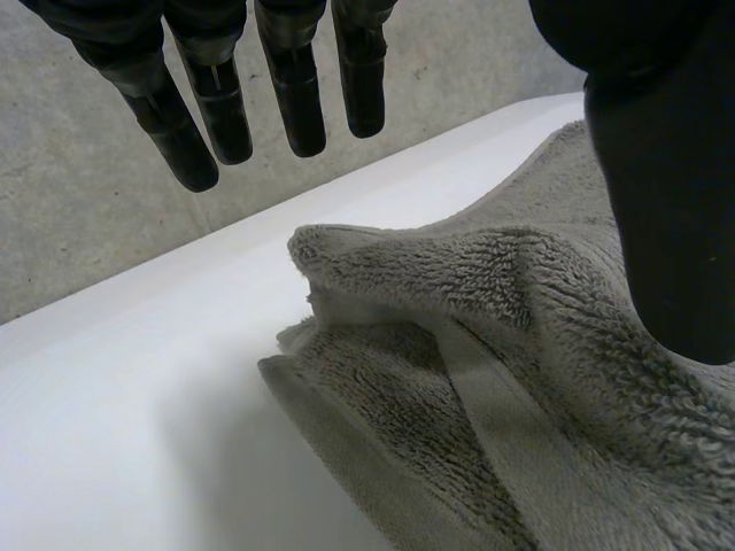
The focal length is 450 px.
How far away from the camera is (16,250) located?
1.599 ft

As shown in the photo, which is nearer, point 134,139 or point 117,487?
point 117,487

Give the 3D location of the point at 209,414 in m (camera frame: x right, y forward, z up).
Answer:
(-0.094, 0.265, -0.080)

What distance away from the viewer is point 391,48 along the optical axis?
0.699 meters

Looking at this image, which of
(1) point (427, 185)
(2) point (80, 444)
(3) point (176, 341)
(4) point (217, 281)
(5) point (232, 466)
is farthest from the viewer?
(1) point (427, 185)

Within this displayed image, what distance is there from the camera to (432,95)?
0.764 m

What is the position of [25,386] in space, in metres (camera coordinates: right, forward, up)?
(-0.280, 0.364, -0.087)

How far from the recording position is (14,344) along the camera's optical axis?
440 mm

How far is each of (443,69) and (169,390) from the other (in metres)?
0.687

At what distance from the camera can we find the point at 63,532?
0.216 m

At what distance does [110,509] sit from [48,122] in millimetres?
441

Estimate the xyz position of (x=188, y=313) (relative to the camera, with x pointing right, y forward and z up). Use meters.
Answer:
(-0.157, 0.394, -0.030)

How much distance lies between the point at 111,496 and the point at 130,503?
0.056ft

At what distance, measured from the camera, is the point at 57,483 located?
254mm

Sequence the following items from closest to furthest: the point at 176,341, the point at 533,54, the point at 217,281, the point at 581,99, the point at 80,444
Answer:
1. the point at 80,444
2. the point at 176,341
3. the point at 217,281
4. the point at 581,99
5. the point at 533,54

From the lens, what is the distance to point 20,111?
46.6cm

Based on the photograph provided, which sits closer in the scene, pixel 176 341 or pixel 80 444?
pixel 80 444

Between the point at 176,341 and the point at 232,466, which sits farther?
the point at 176,341

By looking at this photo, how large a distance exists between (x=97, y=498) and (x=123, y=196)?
1.311 feet

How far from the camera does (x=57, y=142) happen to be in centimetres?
48.9

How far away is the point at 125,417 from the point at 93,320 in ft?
0.641

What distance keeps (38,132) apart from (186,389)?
375mm

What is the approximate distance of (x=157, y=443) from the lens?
0.848 feet
